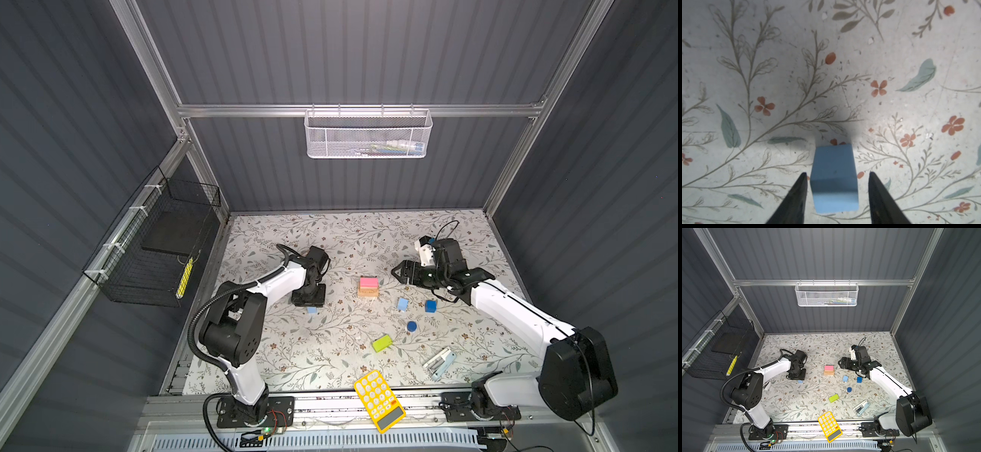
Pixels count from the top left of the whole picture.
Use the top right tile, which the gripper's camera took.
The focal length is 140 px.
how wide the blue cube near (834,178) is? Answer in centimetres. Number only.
2.9
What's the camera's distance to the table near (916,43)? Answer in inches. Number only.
3.4
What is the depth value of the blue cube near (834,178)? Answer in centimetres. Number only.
8.5
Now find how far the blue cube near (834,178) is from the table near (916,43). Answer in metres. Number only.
0.095
